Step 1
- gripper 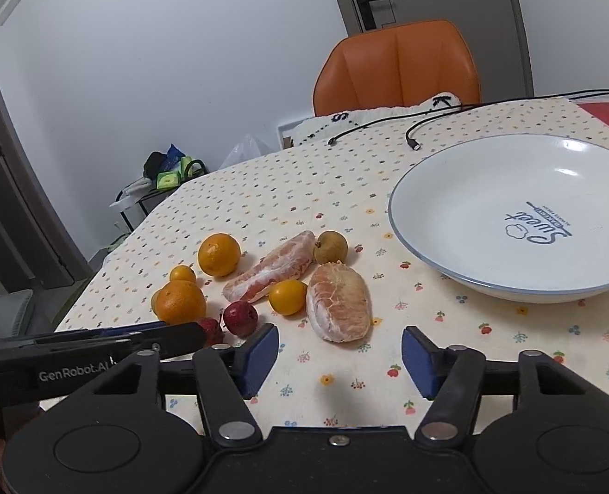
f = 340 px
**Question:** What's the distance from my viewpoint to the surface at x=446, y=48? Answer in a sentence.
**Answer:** Along the camera's viewing axis, the surface at x=446, y=48 is 69.5 centimetres out.

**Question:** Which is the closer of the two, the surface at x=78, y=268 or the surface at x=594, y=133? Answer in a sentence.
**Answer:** Of the surface at x=78, y=268 and the surface at x=594, y=133, the shallower in depth is the surface at x=594, y=133.

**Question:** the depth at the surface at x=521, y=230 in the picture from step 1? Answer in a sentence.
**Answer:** The range from the camera to the surface at x=521, y=230 in the picture from step 1 is 21.1 centimetres.

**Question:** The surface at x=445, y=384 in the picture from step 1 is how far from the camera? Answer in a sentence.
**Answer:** Relative to the camera, the surface at x=445, y=384 in the picture from step 1 sits at a depth of 7.2 centimetres.

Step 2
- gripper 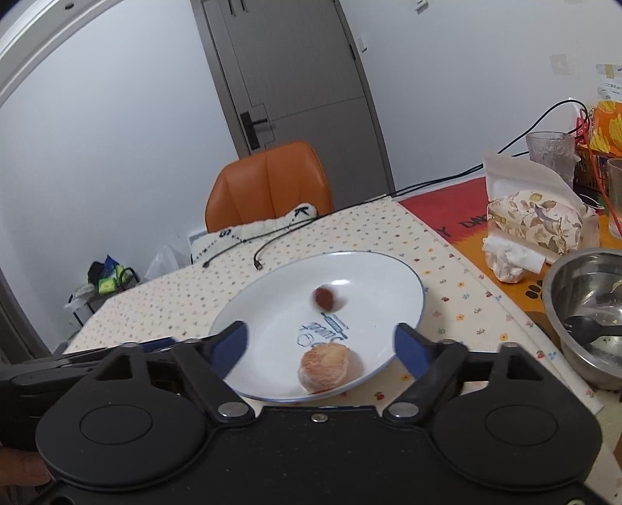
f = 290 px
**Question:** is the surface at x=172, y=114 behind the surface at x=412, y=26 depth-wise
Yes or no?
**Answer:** Yes

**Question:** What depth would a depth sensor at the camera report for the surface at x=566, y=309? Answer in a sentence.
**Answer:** From the look of it, the surface at x=566, y=309 is 17.4 centimetres from the camera.

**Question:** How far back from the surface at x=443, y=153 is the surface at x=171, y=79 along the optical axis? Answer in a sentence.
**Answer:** From the camera, the surface at x=171, y=79 is more distant than the surface at x=443, y=153 by 24.8 centimetres.

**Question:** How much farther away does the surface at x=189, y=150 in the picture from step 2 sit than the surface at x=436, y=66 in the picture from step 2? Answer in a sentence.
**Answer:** The surface at x=189, y=150 in the picture from step 2 is more remote from the camera than the surface at x=436, y=66 in the picture from step 2 by 69.6 centimetres.

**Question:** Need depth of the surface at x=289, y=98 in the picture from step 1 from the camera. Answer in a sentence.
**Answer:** The surface at x=289, y=98 in the picture from step 1 sits 167.5 centimetres from the camera.

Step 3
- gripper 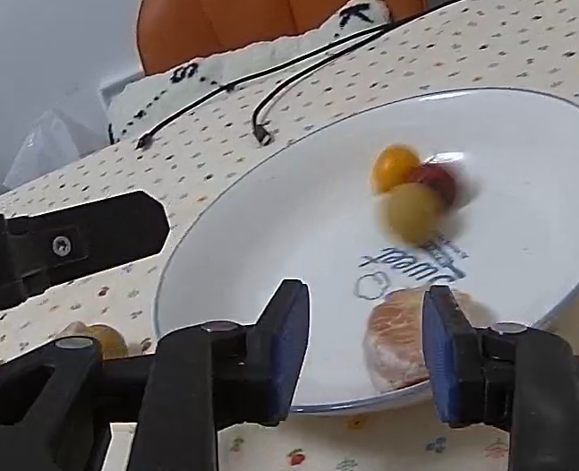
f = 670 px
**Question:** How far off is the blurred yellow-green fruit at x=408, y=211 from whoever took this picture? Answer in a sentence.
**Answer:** The range from the camera to the blurred yellow-green fruit at x=408, y=211 is 29.2 centimetres.

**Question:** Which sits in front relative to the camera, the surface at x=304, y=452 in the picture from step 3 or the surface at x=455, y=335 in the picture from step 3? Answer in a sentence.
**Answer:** In the comparison between the surface at x=304, y=452 in the picture from step 3 and the surface at x=455, y=335 in the picture from step 3, the closer to the camera is the surface at x=455, y=335 in the picture from step 3.

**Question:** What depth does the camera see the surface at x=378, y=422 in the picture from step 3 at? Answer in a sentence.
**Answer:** Along the camera's viewing axis, the surface at x=378, y=422 in the picture from step 3 is 23.6 centimetres out.

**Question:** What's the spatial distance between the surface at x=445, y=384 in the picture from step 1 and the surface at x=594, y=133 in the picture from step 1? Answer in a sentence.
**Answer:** The distance of the surface at x=445, y=384 in the picture from step 1 from the surface at x=594, y=133 in the picture from step 1 is about 41.6 centimetres.

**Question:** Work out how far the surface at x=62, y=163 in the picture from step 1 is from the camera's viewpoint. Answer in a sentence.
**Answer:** The surface at x=62, y=163 in the picture from step 1 lies at roughly 213.2 centimetres from the camera.

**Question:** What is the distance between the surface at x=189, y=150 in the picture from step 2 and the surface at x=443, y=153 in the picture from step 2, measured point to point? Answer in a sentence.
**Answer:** From the surface at x=189, y=150 in the picture from step 2 to the surface at x=443, y=153 in the picture from step 2 it is 140.0 centimetres.

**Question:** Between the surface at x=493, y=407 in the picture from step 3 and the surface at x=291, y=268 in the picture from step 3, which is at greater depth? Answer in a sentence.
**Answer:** Comparing the surface at x=493, y=407 in the picture from step 3 with the surface at x=291, y=268 in the picture from step 3, the object at greater depth is the surface at x=291, y=268 in the picture from step 3.

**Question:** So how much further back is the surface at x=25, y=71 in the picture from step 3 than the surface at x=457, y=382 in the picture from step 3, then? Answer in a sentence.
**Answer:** Subtracting the depth of the surface at x=457, y=382 in the picture from step 3 from that of the surface at x=25, y=71 in the picture from step 3 gives 171.3 centimetres.

